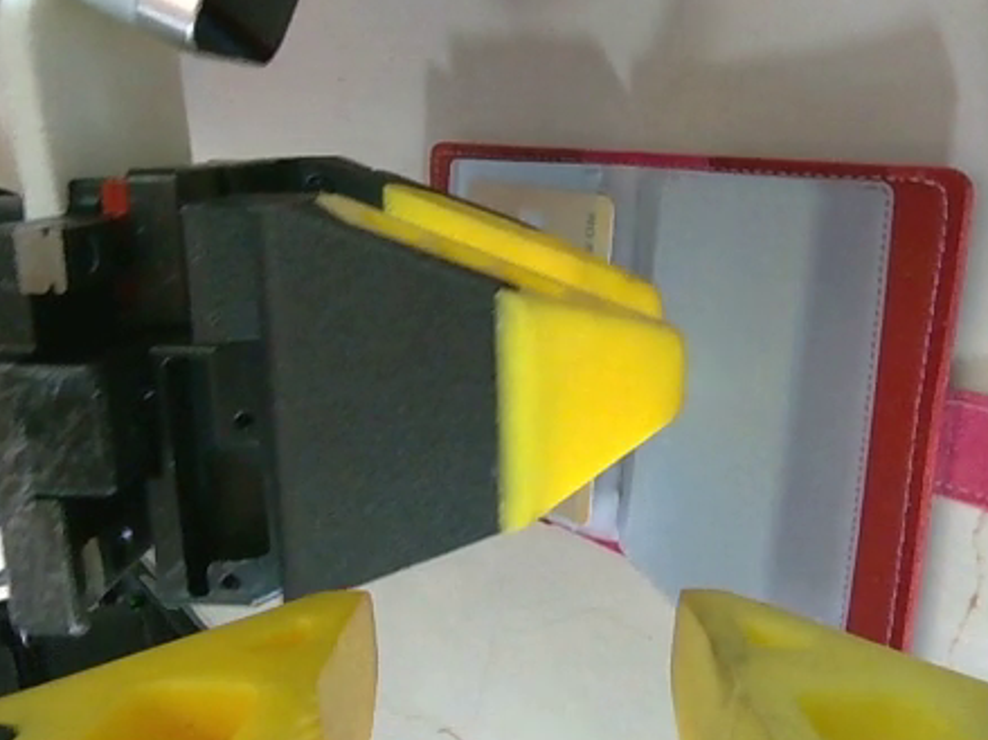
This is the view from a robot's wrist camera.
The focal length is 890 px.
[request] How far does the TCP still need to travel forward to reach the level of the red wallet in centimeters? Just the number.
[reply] 9.7
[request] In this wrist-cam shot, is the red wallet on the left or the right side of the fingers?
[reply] right
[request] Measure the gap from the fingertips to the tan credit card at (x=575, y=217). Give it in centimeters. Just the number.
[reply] 14.2
